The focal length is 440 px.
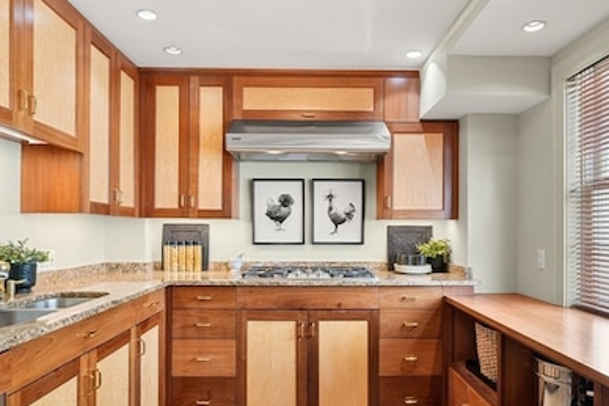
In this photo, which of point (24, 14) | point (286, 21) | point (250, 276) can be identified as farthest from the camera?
point (250, 276)

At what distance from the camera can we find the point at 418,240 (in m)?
3.45

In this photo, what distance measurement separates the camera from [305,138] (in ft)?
9.57

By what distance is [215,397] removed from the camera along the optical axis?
9.00ft

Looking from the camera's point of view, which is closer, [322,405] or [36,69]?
[36,69]

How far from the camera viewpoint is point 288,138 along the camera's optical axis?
292cm

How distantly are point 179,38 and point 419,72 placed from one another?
1631mm

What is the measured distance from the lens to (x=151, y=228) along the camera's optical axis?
339cm

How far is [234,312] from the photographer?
9.14ft

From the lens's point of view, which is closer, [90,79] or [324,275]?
[90,79]

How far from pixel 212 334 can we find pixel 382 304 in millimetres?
1098

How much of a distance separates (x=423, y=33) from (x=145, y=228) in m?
2.32

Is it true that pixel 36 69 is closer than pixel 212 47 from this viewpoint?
Yes

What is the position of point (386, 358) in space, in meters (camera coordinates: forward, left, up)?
(2.76, -0.53, -1.00)

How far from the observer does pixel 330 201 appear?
136 inches

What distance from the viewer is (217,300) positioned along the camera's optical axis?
2798mm

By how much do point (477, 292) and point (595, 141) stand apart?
1.18 meters

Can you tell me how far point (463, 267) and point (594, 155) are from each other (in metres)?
1.08

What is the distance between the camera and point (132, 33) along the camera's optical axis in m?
2.69

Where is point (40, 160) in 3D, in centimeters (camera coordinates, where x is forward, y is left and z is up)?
(241, 141, 22)

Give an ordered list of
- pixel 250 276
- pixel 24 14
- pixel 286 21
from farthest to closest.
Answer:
pixel 250 276 → pixel 286 21 → pixel 24 14

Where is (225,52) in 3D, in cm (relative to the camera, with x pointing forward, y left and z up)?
(292, 51, 96)

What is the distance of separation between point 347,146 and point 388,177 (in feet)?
1.47
